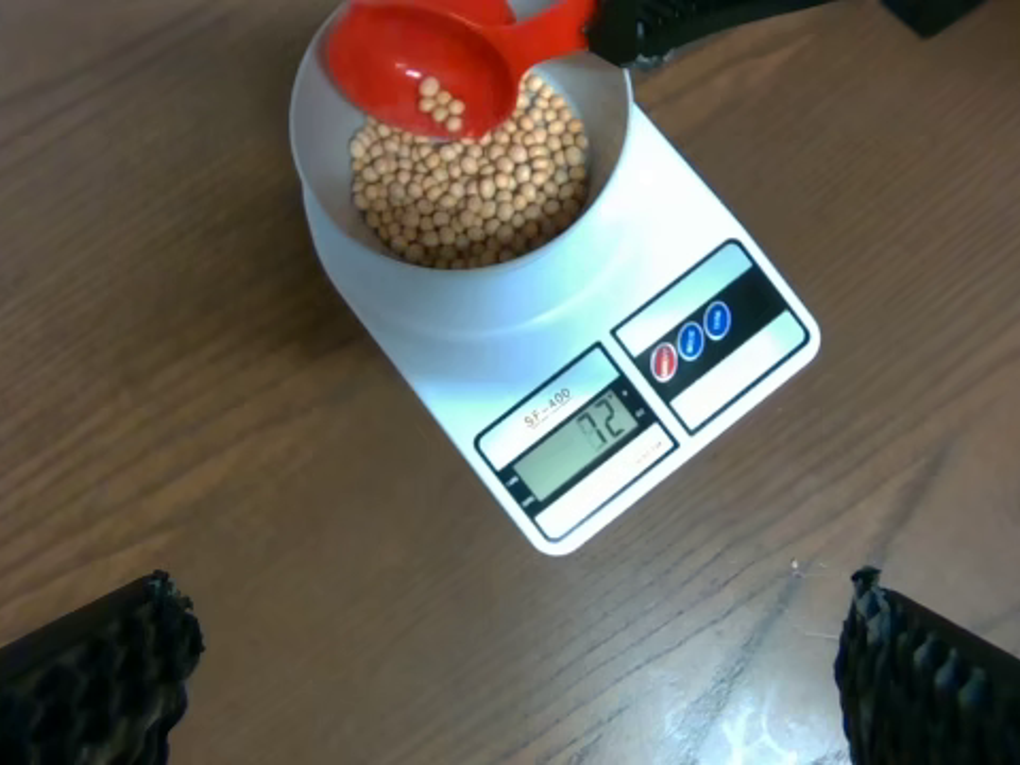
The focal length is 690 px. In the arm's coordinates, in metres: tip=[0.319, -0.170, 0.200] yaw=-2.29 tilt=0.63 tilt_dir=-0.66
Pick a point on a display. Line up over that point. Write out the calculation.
Display: pixel (604, 423)
Where the gripper would land: (537, 547)
Error right in the image ≈ 0.027 m
Error up in the image ≈ 0.051 m
Image right, in the arm's axes = (cos(yaw), sin(yaw)) = (cos(-2.29), sin(-2.29)) = (-0.659, -0.752)
Image up, in the arm's axes = (-sin(yaw), cos(yaw)) = (0.752, -0.659)
Move = error right · image right + error up · image up = 0.027 · (-0.659, -0.752) + 0.051 · (0.752, -0.659) = (0.021, -0.054) m
New position = tip + move = (0.319, -0.170) + (0.021, -0.054) = (0.340, -0.224) m
Distance to move = √(0.021² + (-0.054)²) = 0.058 m
Lined up before the move (within 0.02 m)? 0.058 ≥ 0.02, so no
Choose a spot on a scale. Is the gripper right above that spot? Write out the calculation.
Scale: pixel (585, 353)
Where the gripper would land: (537, 547)
Error right in the image ≈ 0.019 m
Error up in the image ≈ 0.079 m
Image right, in the arm's axes = (cos(yaw), sin(yaw)) = (cos(-2.29), sin(-2.29)) = (-0.659, -0.752)
Image up, in the arm's axes = (-sin(yaw), cos(yaw)) = (0.752, -0.659)
Move = error right · image right + error up · image up = 0.019 · (-0.659, -0.752) + 0.079 · (0.752, -0.659) = (0.047, -0.066) m
New position = tip + move = (0.319, -0.170) + (0.047, -0.066) = (0.366, -0.236) m
Distance to move = √(0.047² + (-0.066)²) = 0.081 m
Lined up (within 0.02 m)? 0.081 ≥ 0.02, so no
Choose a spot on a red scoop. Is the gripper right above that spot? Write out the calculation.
Red scoop: pixel (400, 43)
Where the gripper would land: (537, 547)
Error right in the image ≈ -0.046 m
Error up in the image ≈ 0.168 m
Image right, in the arm's axes = (cos(yaw), sin(yaw)) = (cos(-2.29), sin(-2.29)) = (-0.659, -0.752)
Image up, in the arm's axes = (-sin(yaw), cos(yaw)) = (0.752, -0.659)
Move = error right · image right + error up · image up = -0.046 · (-0.659, -0.752) + 0.168 · (0.752, -0.659) = (0.157, -0.076) m
New position = tip + move = (0.319, -0.170) + (0.157, -0.076) = (0.476, -0.246) m
Distance to move = √(0.157² + (-0.076)²) = 0.174 m
Lined up (within 0.02 m)? 0.174 ≥ 0.02, so no
